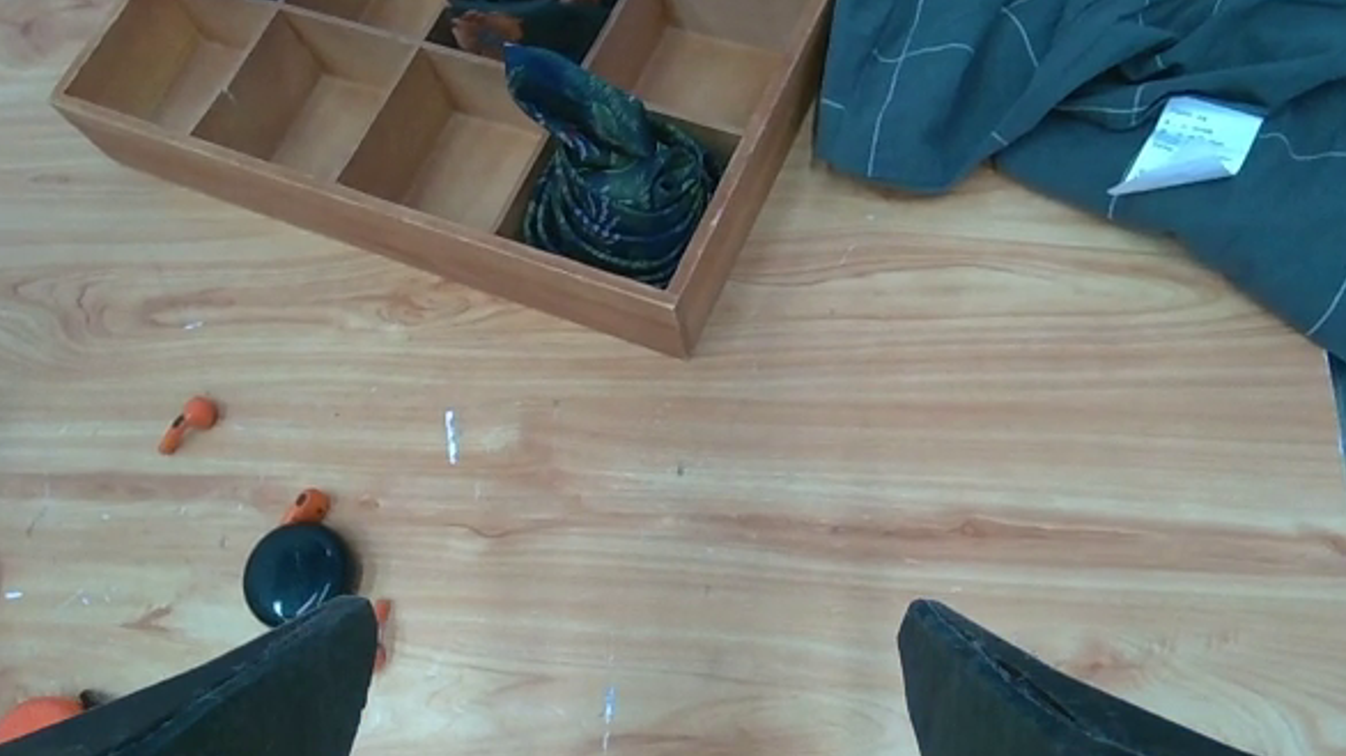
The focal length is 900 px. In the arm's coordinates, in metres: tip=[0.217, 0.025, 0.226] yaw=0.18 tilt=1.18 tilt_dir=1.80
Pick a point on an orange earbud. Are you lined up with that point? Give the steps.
Orange earbud: at (198, 414)
Spot straight below the gripper: (725, 724)
Gap right in the image: about -0.246 m
Gap up in the image: about 0.143 m
Image right, in the arm's axes = (cos(yaw), sin(yaw)) = (cos(0.18), sin(0.18)) = (0.984, 0.179)
Image up, in the arm's axes = (-sin(yaw), cos(yaw)) = (-0.179, 0.984)
Move = gap right * image right + gap up * image up = -0.246 * (0.984, 0.179) + 0.143 * (-0.179, 0.984) = (-0.268, 0.097) m
Goal = tip + move = (0.217, 0.025) + (-0.268, 0.097) = (-0.051, 0.122) m
Distance to move = sqrt((-0.268)^2 + 0.097^2) = 0.285 m
Lined up (within 0.02 m)? 0.285 >= 0.02, so no
